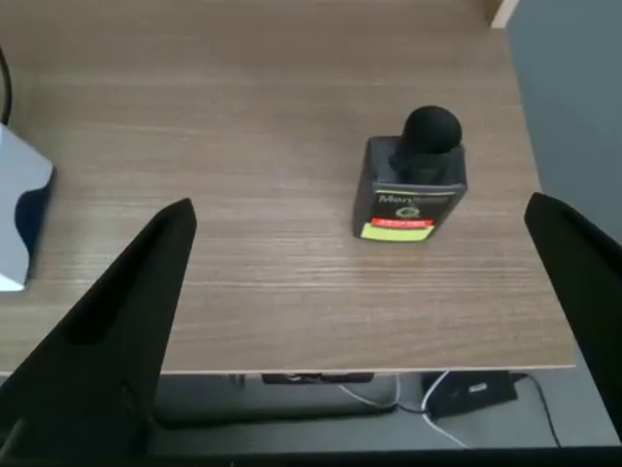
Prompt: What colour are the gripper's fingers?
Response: The gripper's fingers are black.

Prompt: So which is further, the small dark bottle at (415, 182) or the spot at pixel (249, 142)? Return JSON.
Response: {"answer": "spot at pixel (249, 142)"}

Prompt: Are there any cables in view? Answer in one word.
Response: Yes

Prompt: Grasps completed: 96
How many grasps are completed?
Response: 96 grasps have been completed.

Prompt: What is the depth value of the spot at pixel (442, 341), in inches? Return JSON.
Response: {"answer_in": 12.7}

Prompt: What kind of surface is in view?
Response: It is a flat surface with a light brown wood-grain finish.

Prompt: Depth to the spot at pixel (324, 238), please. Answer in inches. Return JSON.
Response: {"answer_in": 13.9}

